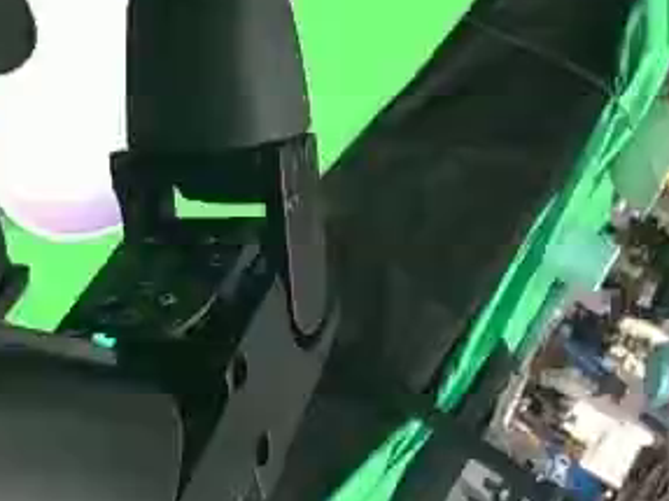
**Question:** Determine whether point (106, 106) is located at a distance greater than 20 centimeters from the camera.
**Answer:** yep

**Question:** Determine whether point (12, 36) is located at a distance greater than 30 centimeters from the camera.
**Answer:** nope

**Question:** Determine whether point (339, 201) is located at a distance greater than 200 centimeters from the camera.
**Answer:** nope

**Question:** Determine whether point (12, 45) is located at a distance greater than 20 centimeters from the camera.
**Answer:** nope

